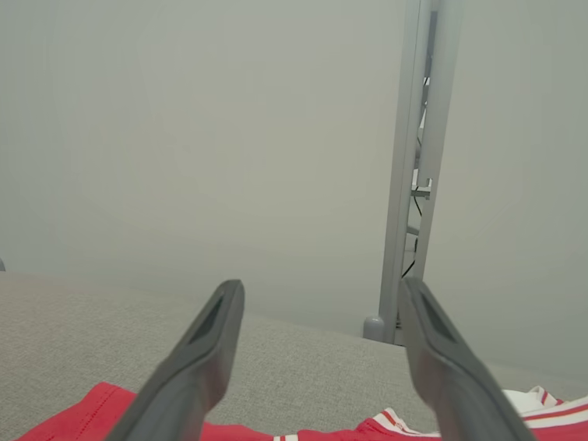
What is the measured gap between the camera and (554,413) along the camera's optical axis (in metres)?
0.228

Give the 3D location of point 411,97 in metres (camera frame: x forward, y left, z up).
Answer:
(0.579, -0.175, 0.183)

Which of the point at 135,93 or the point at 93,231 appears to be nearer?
the point at 135,93

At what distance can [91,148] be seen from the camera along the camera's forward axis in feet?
2.603

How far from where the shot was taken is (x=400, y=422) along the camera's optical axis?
0.245 meters

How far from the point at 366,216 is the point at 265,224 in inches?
7.34

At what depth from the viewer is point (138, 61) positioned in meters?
0.711

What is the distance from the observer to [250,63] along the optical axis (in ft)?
2.123

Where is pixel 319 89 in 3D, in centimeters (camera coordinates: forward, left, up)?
(62.1, -4.1, 20.3)

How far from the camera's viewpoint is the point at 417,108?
1.911 ft

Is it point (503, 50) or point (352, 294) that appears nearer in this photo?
point (503, 50)

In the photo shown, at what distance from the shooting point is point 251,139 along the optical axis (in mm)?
680

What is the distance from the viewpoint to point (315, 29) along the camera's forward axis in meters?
0.601

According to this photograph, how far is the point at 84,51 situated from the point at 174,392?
831 mm

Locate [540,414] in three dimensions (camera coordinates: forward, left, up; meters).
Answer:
(0.229, -0.161, -0.126)

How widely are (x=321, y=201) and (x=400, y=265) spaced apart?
0.177 m

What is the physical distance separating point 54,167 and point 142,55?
32.3cm

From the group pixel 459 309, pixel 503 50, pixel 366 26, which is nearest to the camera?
pixel 503 50

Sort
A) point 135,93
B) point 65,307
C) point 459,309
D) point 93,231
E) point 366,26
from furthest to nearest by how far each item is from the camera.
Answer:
point 93,231, point 135,93, point 459,309, point 366,26, point 65,307

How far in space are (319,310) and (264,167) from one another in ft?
0.930

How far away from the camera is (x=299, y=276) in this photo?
71.7 centimetres

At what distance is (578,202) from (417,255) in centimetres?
24.4

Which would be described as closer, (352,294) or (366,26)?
(366,26)
